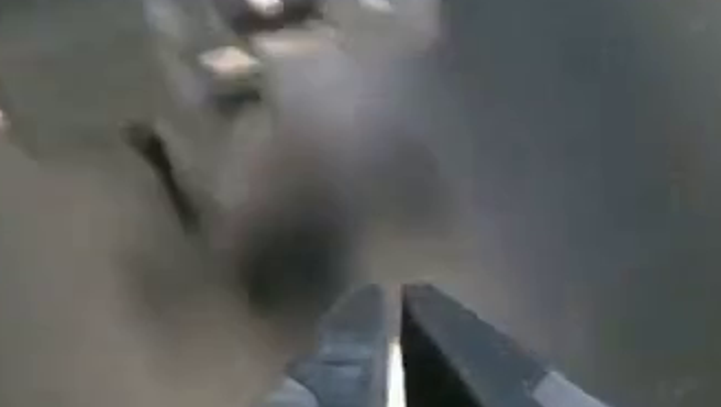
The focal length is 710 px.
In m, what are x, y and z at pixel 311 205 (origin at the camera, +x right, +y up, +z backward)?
(-0.022, -0.001, -0.309)

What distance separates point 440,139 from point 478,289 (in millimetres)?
69

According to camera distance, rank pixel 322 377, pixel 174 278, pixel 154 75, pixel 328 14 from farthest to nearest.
pixel 174 278 > pixel 328 14 > pixel 154 75 > pixel 322 377

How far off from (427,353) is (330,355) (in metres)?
0.01

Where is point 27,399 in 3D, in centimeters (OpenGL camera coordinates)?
(-13.9, -8.1, -29.1)

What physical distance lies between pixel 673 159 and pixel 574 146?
0.127ft

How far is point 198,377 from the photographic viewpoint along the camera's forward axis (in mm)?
285

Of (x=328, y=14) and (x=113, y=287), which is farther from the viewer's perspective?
(x=113, y=287)

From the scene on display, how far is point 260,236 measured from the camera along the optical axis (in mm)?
306

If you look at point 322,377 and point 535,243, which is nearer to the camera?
point 322,377

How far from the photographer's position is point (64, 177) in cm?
33.3

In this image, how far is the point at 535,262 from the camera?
285mm

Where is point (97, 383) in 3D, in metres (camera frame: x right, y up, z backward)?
(-0.108, -0.074, -0.290)

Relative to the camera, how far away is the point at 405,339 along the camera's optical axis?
0.302 ft

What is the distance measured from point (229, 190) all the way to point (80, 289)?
111 mm

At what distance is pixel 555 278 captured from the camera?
0.28m

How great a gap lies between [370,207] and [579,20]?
0.427 feet

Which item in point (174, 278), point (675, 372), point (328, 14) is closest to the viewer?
point (328, 14)

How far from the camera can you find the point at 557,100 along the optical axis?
31.3cm

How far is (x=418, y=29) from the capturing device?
209 millimetres

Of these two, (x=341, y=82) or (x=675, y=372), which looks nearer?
(x=675, y=372)

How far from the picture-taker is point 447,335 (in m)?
0.09

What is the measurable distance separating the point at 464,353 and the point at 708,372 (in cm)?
21.8
